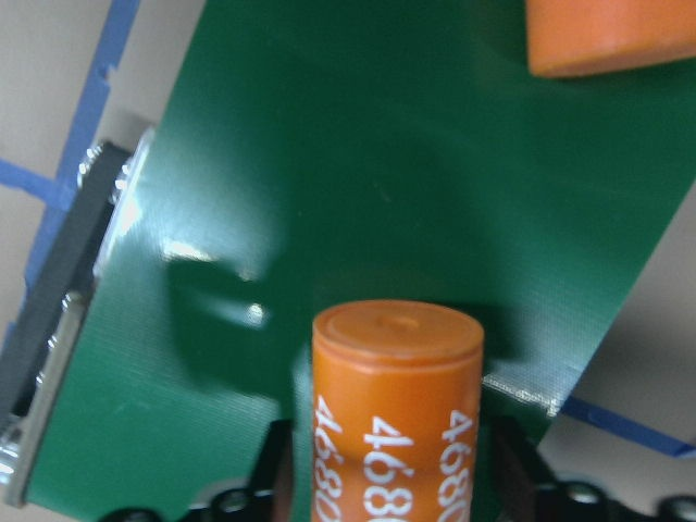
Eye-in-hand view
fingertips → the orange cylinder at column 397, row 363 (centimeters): 6
